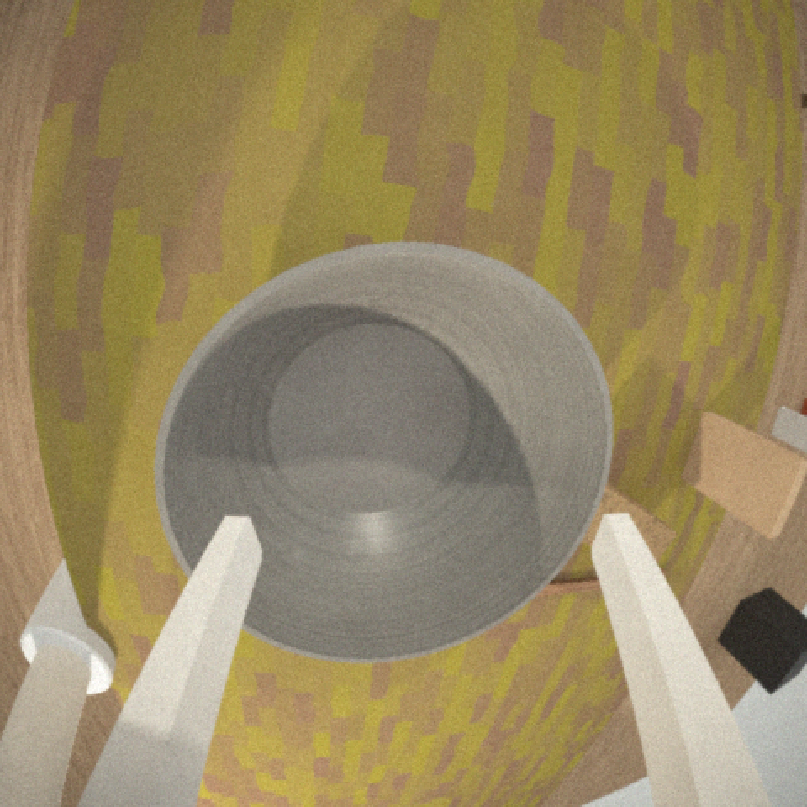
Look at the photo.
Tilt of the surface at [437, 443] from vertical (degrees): 90°
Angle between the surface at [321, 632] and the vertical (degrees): 6°
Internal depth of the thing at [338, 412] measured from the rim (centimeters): 9.2 cm
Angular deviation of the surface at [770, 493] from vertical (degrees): 0°
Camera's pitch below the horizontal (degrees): 67°
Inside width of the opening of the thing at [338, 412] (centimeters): 21.1 cm
